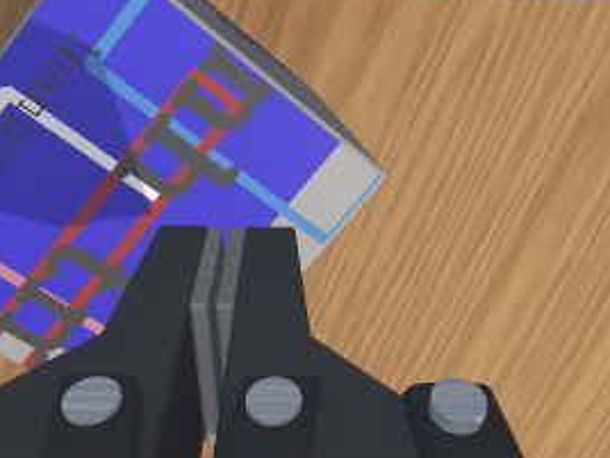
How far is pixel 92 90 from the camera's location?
9.4 cm

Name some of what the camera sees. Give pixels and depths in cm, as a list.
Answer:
- box (105, 158): 9.8 cm

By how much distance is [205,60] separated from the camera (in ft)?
0.310

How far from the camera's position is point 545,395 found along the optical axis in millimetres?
237

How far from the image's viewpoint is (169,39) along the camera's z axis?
93 millimetres

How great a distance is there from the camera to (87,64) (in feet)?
0.304

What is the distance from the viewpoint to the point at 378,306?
21.4 cm

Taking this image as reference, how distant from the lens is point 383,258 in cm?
20.8

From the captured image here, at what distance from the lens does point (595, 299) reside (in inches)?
8.86
